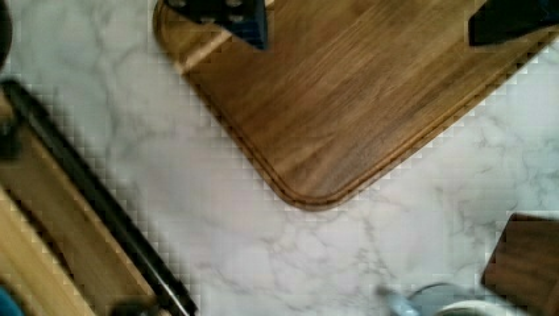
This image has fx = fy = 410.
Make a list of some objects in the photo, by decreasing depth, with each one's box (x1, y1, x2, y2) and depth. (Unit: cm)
wooden cutting board: [154, 0, 556, 211]; 43.8 cm
wooden tray: [481, 215, 559, 316]; 37.5 cm

